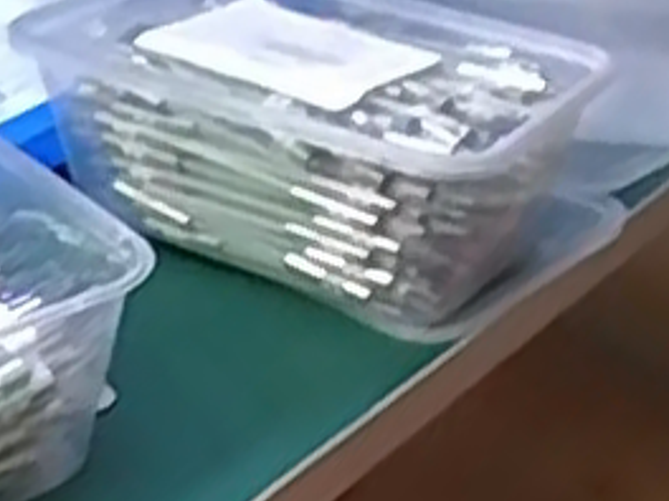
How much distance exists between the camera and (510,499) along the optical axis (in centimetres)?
133.7

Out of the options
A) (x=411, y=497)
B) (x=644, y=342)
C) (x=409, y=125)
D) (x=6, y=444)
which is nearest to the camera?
(x=6, y=444)

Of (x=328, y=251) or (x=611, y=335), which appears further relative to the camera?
(x=611, y=335)

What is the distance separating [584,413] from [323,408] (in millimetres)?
1069

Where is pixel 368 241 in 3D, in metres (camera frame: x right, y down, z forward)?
(0.010, -0.003, 0.467)

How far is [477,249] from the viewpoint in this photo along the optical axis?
1.568ft

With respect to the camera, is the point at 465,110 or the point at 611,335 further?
the point at 611,335

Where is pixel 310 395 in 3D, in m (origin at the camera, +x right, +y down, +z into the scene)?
(-0.007, 0.044, 0.482)

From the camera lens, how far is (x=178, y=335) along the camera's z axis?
47.9 cm

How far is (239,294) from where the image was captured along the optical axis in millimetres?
493

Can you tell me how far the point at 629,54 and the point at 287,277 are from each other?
21.7cm

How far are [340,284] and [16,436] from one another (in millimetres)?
122

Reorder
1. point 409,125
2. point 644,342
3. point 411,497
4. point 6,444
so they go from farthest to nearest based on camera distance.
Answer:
point 644,342, point 411,497, point 409,125, point 6,444

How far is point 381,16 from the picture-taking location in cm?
55.3

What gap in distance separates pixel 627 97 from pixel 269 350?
0.713 ft

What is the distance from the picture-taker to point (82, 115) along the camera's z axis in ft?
1.660

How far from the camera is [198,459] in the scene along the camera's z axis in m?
0.471

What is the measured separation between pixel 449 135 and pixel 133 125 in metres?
0.101

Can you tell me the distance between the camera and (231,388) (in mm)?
478

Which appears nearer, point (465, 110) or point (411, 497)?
point (465, 110)

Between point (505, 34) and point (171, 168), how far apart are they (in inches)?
4.67

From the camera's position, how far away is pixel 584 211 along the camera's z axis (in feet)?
1.779

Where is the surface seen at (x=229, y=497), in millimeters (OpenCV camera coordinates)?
(-30, 72, 474)
